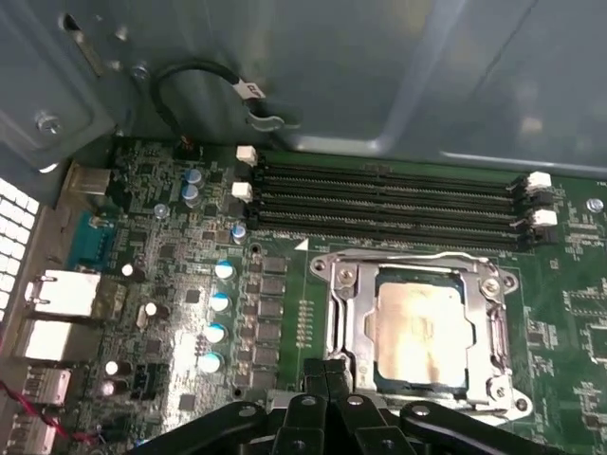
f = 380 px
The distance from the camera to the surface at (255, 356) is 0.166 metres.
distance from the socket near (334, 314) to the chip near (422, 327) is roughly 0.040 metres
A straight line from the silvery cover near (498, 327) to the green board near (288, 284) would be 0.099 metres long.
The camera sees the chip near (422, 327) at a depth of 0.168 metres.
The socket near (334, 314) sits 0.173 metres from the camera.
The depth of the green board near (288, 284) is 0.180 metres.
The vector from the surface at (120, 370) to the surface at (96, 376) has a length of 0.017 metres.
